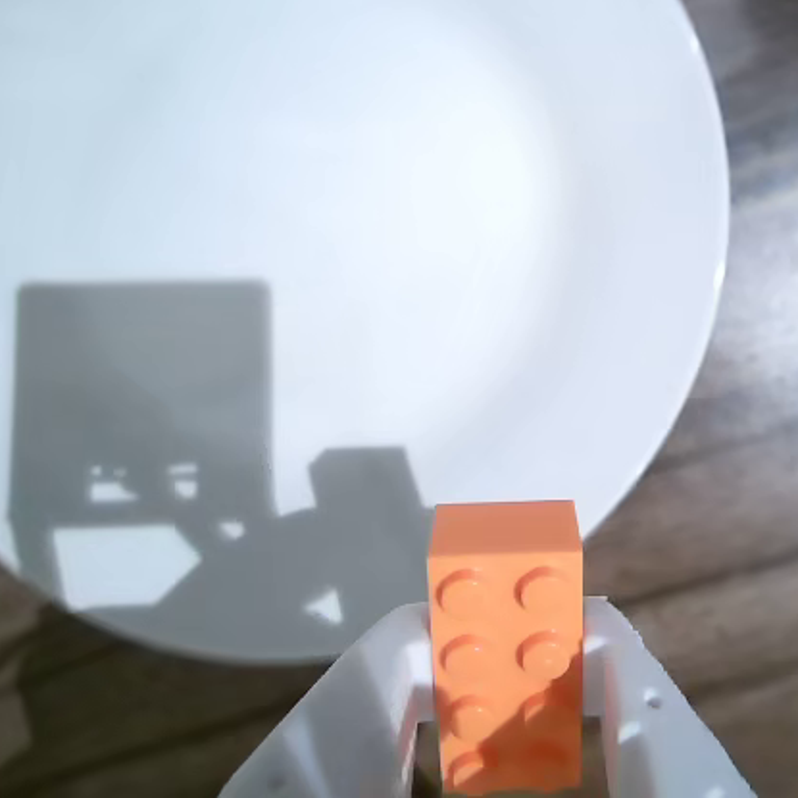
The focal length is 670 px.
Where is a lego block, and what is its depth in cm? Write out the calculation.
Pixel: (512, 604)
Edge pixels: (433, 648), (581, 648)
Apparent size = 581 - 433 = 148 px
Real size ≈ 1.9 cm
Depth = focal length · real size / apparent size = 670 · 1.9 / 148 = 8.6 cm
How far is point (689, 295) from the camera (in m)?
0.14
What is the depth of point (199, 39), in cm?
17.0
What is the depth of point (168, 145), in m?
0.17
